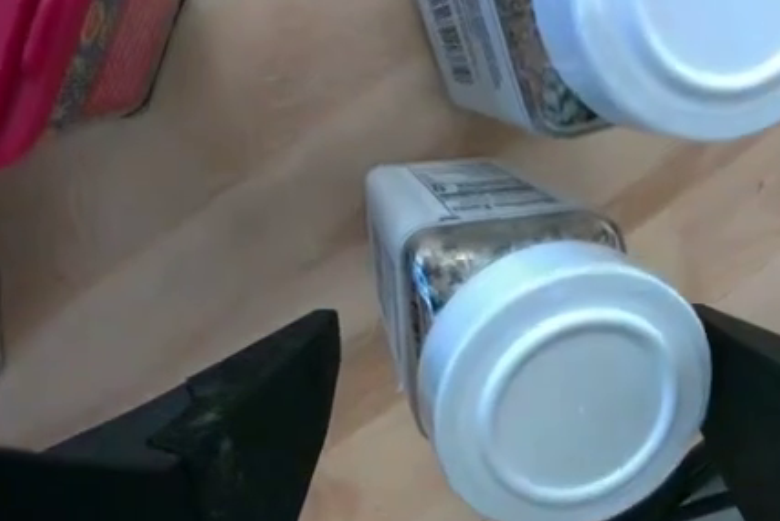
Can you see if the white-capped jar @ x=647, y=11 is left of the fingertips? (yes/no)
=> No
